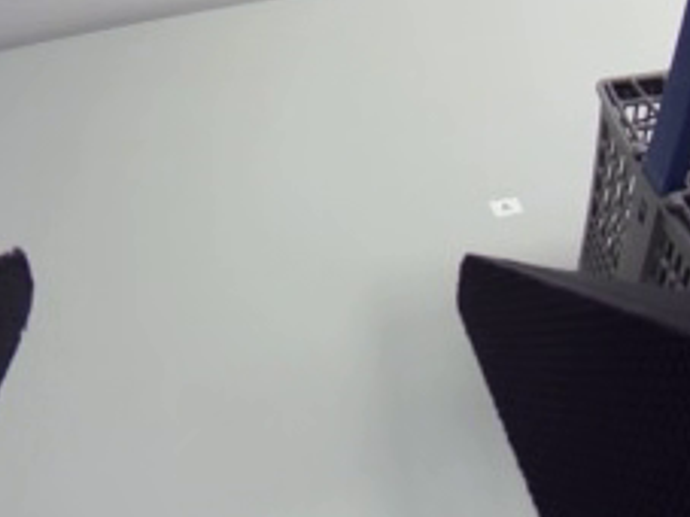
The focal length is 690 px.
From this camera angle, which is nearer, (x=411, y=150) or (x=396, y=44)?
(x=411, y=150)

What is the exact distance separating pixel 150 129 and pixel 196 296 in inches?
7.49

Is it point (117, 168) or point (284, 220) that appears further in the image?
point (117, 168)

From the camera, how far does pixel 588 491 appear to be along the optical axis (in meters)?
0.079

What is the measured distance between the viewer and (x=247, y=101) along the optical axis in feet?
1.748

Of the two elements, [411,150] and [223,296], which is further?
[411,150]

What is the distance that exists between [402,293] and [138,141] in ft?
0.831

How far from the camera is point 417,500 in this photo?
292 millimetres

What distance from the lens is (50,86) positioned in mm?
587

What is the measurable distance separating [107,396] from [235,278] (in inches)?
4.05

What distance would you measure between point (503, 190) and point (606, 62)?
18.9cm

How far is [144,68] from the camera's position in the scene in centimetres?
59.2

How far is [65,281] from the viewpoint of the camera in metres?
0.402

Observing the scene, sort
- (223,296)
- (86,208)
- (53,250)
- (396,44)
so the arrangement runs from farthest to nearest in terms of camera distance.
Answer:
(396,44)
(86,208)
(53,250)
(223,296)

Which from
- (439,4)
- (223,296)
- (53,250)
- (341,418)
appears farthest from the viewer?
(439,4)

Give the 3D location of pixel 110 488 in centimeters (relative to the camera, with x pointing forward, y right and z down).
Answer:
(30.1, -10.4, 11.3)

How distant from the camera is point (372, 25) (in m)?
0.609

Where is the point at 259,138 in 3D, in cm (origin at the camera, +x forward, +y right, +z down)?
(49.6, -6.2, -8.8)

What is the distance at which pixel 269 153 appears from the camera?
482 millimetres

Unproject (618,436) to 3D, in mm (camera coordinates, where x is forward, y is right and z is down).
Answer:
(73, 31, 21)

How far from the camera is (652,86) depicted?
29.2 centimetres

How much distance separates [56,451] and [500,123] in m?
0.361

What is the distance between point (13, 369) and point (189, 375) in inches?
4.06
